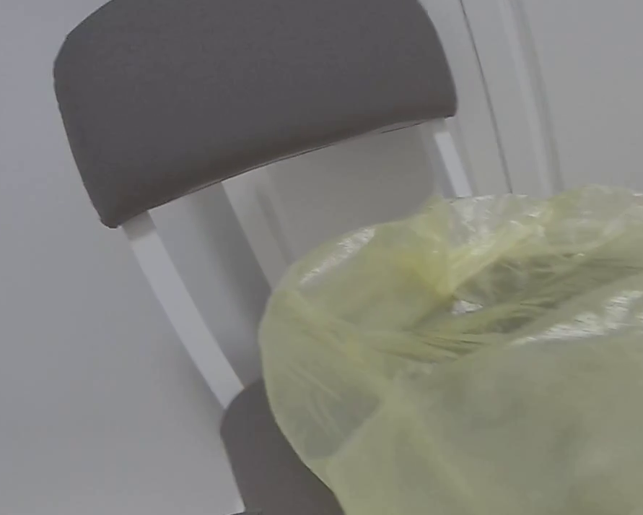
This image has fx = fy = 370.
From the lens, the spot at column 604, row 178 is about 43.6 cm away.
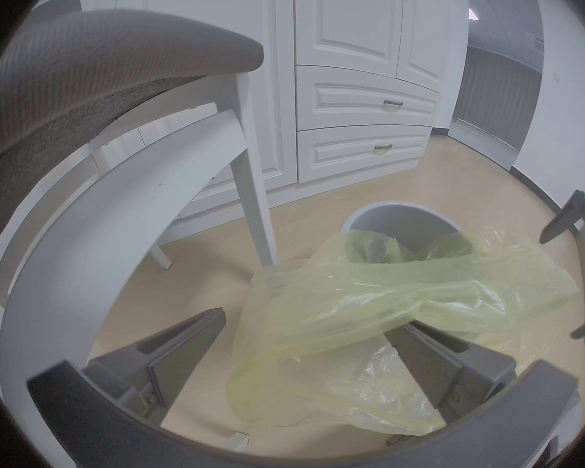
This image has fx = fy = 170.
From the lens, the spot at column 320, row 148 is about 52.8 cm away.
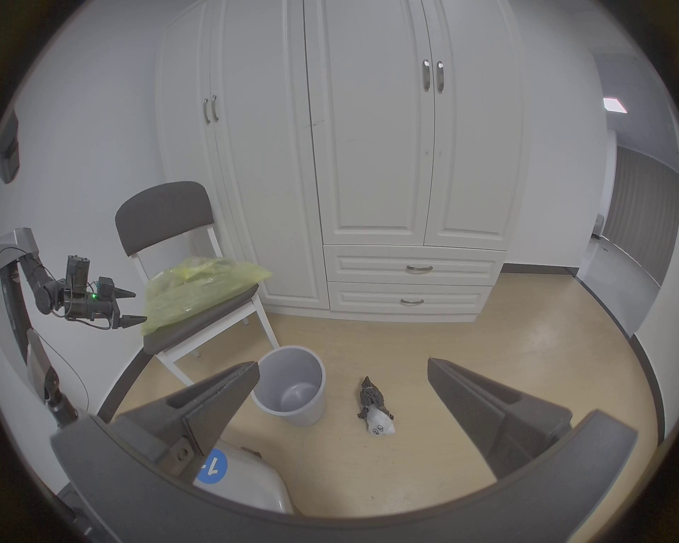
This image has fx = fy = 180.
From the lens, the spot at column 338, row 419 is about 55.1 cm away.
